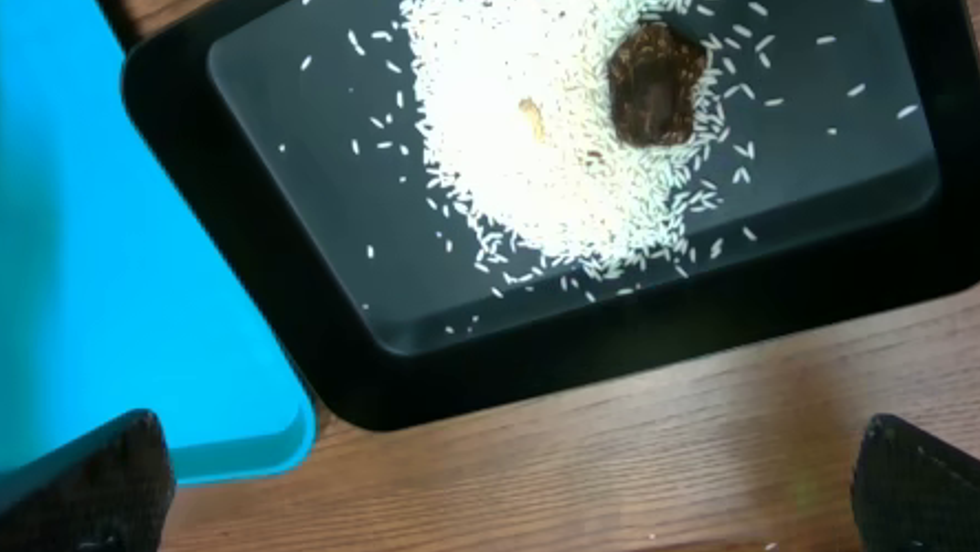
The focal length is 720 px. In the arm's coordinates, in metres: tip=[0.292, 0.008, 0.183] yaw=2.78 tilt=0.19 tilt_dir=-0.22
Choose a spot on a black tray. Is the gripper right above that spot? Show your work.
Black tray: pixel (879, 215)
Going straight down, the gripper lands at: (605, 67)
Offset right in the picture ≈ 0.104 m
Offset up in the picture ≈ -0.052 m
Picture right, in the arm's axes = (cos(yaw), sin(yaw)) = (cos(2.78), sin(2.78)) = (-0.935, 0.354)
Picture up, in the arm's axes = (-sin(yaw), cos(yaw)) = (-0.354, -0.935)
Move = offset right · picture right + offset up · picture up = 0.104 · (-0.935, 0.354) + (-0.052) · (-0.354, -0.935) = (-0.079, 0.085) m
Target = tip + move = (0.292, 0.008) + (-0.079, 0.085) = (0.213, 0.093) m
Length of the move = √((-0.079)² + 0.085²) = 0.116 m
Lined up (within 0.02 m)? 0.116 ≥ 0.02, so no
